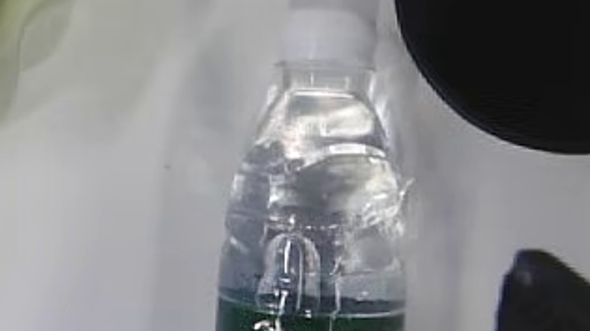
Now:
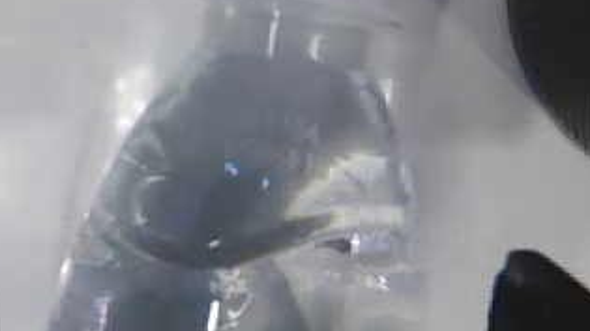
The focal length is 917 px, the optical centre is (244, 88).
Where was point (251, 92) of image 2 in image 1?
[300, 103]
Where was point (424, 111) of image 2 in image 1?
[417, 121]
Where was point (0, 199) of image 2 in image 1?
[208, 193]
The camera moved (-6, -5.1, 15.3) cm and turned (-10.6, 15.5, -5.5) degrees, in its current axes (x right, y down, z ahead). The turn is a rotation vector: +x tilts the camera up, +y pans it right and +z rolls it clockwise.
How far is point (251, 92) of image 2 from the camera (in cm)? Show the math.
Same point in image 1: (300, 103)
Lens distortion: small
Without the rotation = (300, 103) rotated by (10.6, -15.5, 5.5) degrees = (54, -77)
Disparity in x = 54 - 251 = -197 px
Pixels from centre = 54 - 244 = -190 px
Depth = (focal length * move right - pixels from centre * move ahead) / disparity = (917 * (-6) - (-190) * 15.3) / (-197) = (-5502 - (-2907)) / (-197) = -2595 / (-197) = 13.2 cm
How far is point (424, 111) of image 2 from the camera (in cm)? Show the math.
Same point in image 1: (417, 121)
Lens distortion: small
Without the rotation = (417, 121) rotated by (10.6, -15.5, 5.5) degrees = (171, -45)
Disparity in x = 171 - 424 = -253 px
Pixels from centre = 171 - 244 = -73 px
Depth = (focal length * move right - pixels from centre * move ahead) / disparity = (917 * (-6) - (-73) * 15.3) / (-253) = (-5502 - (-1116.9)) / (-253) = -4385.1 / (-253) = 17.3 cm
